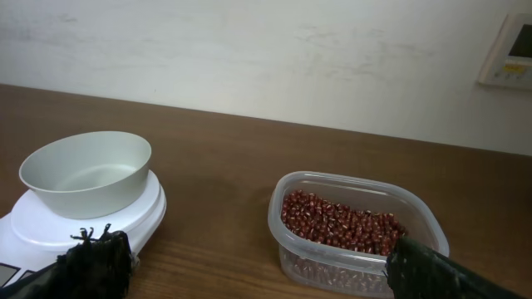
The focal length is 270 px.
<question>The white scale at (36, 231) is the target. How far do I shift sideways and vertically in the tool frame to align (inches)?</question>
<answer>9 in left; 4 in down</answer>
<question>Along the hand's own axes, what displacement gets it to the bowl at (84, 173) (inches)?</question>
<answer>9 in left; 4 in down; 8 in forward</answer>
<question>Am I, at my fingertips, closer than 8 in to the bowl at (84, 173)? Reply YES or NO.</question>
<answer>NO</answer>
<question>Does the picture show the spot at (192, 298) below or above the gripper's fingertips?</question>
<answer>below</answer>
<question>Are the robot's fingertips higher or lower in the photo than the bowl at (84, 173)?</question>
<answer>lower</answer>
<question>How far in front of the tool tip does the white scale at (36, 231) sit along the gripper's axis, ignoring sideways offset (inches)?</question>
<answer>5 in</answer>
